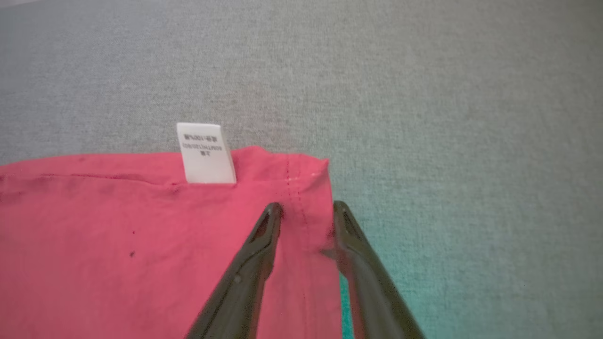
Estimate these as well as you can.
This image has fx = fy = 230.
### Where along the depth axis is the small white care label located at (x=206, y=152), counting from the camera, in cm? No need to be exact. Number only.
11

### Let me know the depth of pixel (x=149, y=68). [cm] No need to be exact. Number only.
17

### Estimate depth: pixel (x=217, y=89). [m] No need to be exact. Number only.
0.16

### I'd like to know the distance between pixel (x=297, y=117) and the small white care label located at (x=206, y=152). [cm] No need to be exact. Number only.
6

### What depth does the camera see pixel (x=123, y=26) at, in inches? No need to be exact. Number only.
7

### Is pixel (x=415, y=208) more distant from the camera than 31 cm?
no

